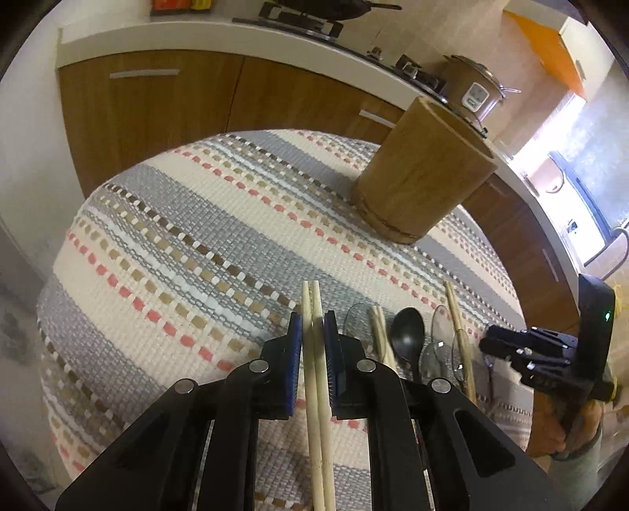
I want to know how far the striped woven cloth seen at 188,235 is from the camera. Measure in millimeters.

About 154 millimeters

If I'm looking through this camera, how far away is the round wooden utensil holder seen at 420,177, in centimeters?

About 17 centimeters

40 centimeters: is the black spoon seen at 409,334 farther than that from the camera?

No

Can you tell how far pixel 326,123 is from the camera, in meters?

About 0.41 meters

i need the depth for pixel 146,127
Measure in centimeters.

About 33 centimeters

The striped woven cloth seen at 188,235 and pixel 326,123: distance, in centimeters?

About 38 centimeters

